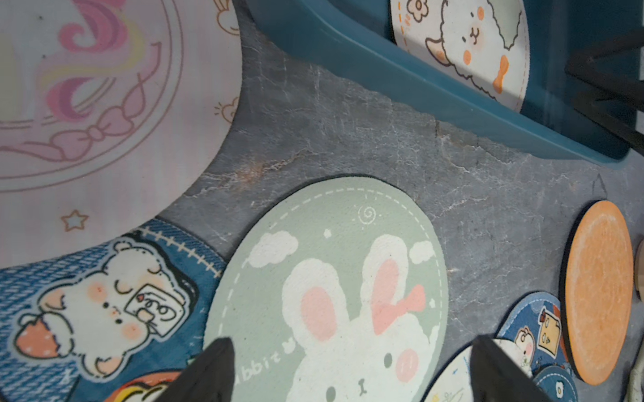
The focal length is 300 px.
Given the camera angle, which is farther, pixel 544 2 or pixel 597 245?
pixel 597 245

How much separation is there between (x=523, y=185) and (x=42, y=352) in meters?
0.358

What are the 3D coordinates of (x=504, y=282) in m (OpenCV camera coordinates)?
(0.173, 0.072, 0.277)

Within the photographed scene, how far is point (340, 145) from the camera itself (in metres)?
0.192

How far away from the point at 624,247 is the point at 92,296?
1.919 feet

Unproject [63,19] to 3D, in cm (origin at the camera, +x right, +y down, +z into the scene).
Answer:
(-10.7, -7.1, 13.0)

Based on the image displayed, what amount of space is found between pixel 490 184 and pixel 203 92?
241 mm

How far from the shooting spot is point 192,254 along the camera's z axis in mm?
157

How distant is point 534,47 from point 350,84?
222 millimetres

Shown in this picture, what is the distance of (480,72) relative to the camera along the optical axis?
0.243 metres

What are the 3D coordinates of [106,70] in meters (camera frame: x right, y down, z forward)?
(-0.094, -0.054, 0.137)

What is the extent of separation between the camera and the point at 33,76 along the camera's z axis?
0.127 meters

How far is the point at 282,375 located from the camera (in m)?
0.181

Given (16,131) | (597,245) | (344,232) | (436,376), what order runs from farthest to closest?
(597,245)
(436,376)
(344,232)
(16,131)

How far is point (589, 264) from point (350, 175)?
1.155 feet

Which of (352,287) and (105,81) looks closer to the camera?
(105,81)

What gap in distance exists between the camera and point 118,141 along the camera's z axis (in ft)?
0.460

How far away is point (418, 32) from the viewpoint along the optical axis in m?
0.211

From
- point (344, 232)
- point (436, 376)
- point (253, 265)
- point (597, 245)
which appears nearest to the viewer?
point (253, 265)

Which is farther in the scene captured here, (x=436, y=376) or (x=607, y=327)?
(x=607, y=327)

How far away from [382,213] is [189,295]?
124mm

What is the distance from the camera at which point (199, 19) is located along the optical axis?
0.151m

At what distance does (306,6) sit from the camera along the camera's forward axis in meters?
0.111
